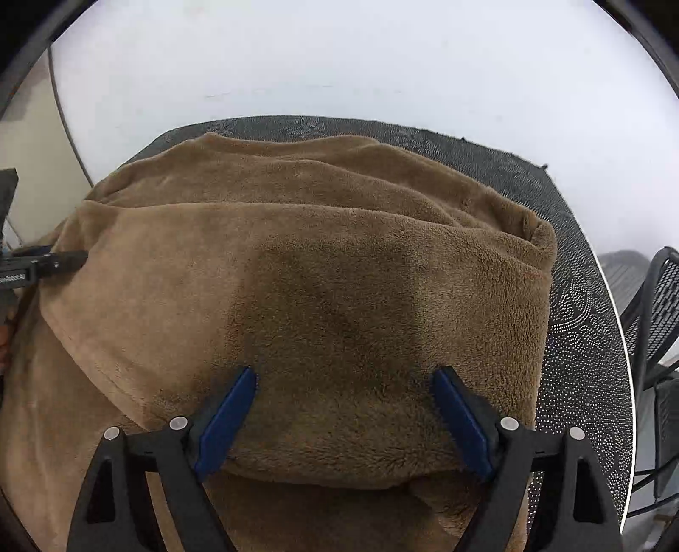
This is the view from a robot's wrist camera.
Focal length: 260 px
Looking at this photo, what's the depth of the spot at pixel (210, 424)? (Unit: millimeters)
71
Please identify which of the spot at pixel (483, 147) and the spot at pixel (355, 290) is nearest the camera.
spot at pixel (355, 290)
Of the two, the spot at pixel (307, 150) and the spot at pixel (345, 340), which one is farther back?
spot at pixel (307, 150)
